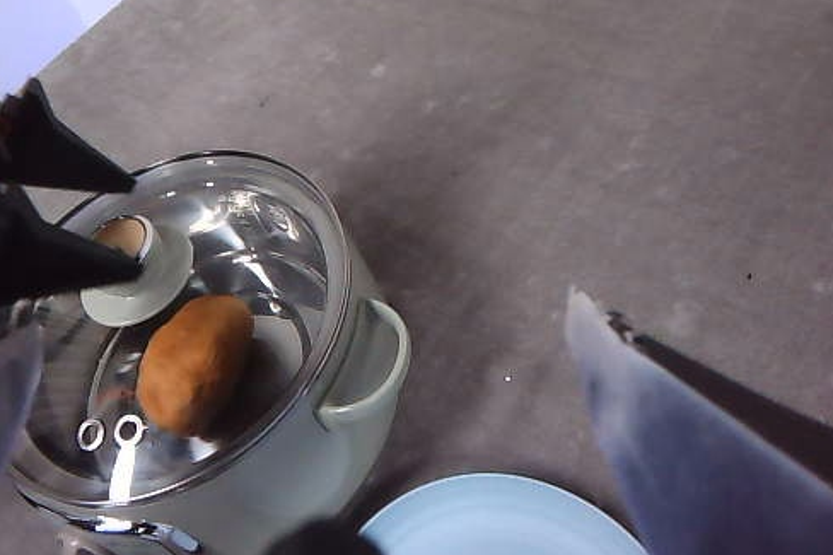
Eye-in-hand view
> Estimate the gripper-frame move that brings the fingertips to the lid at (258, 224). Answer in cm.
left: 3.7 cm / down: 15.3 cm / forward: 37.1 cm
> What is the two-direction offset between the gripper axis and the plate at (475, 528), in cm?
right: 9.4 cm / down: 27.8 cm
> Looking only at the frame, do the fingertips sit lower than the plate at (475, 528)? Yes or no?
no
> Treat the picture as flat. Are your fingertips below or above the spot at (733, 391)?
above
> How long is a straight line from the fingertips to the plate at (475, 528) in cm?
~37.0 cm
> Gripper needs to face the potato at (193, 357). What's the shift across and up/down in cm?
left: 7.2 cm / down: 20.4 cm
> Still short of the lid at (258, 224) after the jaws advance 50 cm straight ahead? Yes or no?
no
